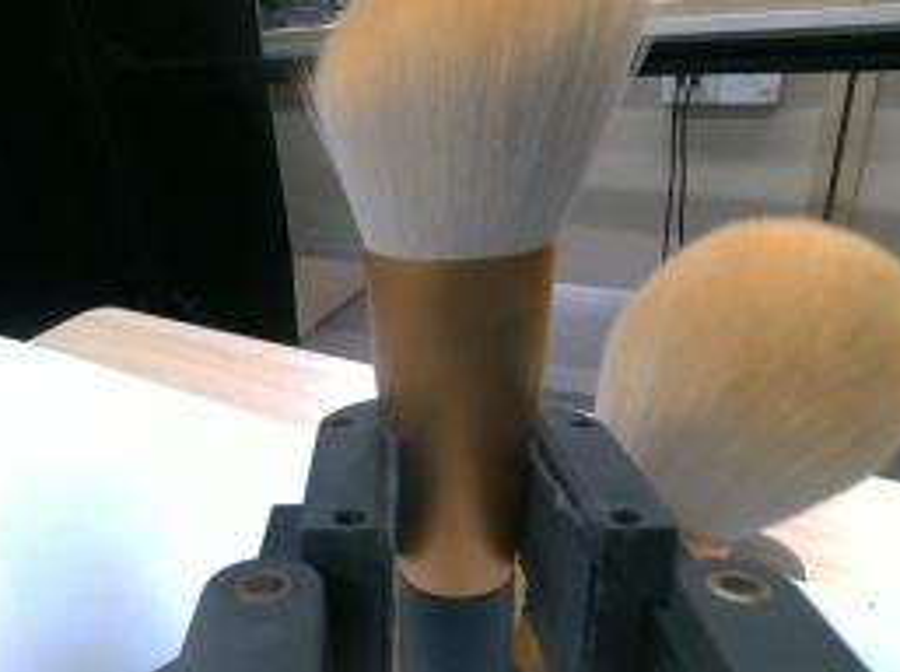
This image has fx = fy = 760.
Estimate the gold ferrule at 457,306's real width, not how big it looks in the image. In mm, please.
~17 millimeters
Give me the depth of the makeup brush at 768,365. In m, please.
~0.110 meters
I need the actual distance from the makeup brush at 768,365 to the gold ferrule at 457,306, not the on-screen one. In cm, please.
~5.8 centimeters
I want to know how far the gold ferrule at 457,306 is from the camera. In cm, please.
~7.8 centimeters
